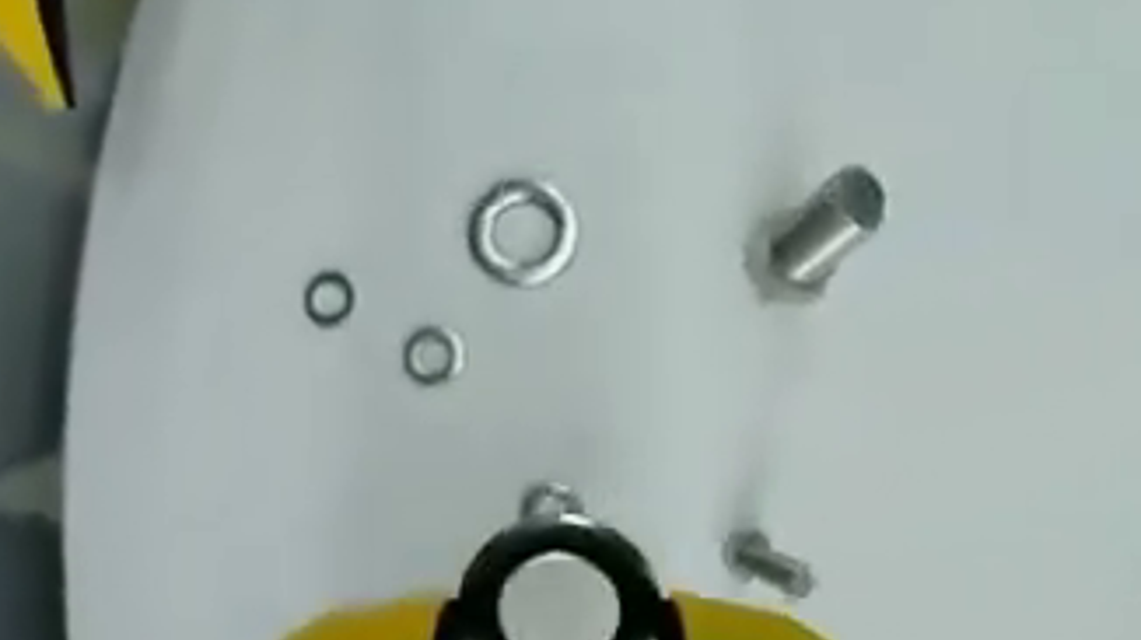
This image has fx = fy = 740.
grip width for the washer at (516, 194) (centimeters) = 3.5
